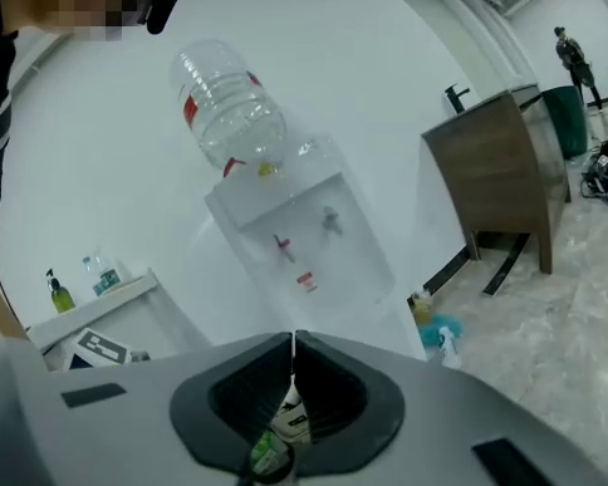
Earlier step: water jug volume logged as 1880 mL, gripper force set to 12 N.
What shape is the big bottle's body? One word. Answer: Cylindrical
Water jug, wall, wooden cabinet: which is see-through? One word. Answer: Jug
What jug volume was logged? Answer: 1880 mL
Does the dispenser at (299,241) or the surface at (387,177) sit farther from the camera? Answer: surface at (387,177)
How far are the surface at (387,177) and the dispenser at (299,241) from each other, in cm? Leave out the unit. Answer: 58.4
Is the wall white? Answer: Yes, it's white.
